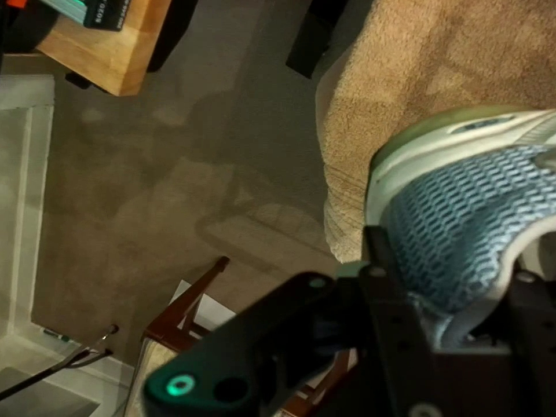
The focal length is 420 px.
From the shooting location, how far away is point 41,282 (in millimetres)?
1690

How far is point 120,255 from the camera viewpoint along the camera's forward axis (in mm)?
1533

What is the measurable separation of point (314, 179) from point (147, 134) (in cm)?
53.7

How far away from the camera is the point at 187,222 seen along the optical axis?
1.41 meters

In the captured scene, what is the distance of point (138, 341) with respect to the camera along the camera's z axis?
1634 mm

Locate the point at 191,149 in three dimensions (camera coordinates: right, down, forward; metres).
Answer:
(-0.257, -0.178, 1.316)

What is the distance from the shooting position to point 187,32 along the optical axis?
1176 millimetres

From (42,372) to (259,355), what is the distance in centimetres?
167.6

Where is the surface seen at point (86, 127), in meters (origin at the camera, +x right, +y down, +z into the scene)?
(-0.600, -0.255, 1.407)

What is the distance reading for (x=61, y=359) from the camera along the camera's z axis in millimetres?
1660

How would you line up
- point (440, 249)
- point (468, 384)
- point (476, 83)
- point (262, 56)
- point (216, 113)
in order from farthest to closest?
point (216, 113) > point (262, 56) > point (476, 83) > point (440, 249) > point (468, 384)

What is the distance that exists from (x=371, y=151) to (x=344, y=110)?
4.5 cm

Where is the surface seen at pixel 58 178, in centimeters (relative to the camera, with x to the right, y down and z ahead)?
(-73.4, -10.2, 150.6)

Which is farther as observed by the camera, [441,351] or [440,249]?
[440,249]

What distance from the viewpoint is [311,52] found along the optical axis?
1.02 meters

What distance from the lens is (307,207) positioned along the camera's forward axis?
126.3 centimetres

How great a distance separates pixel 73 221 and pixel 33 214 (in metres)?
0.13

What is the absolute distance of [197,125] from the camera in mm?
1281

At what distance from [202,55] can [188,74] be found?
0.231 ft

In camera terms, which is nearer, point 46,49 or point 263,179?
point 46,49

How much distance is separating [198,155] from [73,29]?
0.96 m

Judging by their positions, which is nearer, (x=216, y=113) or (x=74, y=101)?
(x=216, y=113)

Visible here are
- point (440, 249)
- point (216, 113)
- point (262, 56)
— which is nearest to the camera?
point (440, 249)
